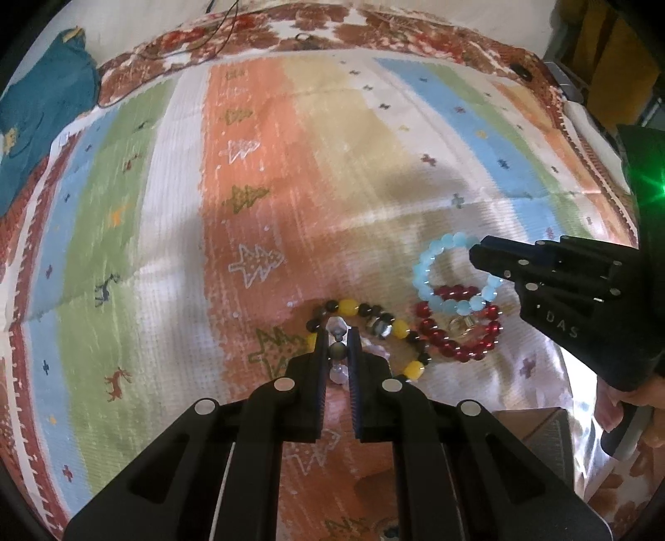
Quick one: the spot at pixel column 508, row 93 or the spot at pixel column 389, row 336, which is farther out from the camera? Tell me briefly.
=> The more distant is the spot at pixel column 508, row 93.
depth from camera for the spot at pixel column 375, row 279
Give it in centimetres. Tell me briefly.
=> 19cm, roughly.
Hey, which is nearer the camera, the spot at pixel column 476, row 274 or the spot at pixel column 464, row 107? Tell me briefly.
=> The spot at pixel column 476, row 274 is closer.
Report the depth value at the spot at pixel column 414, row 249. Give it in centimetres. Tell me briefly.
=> 20cm from the camera.
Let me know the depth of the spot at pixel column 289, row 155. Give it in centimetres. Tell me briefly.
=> 23cm.
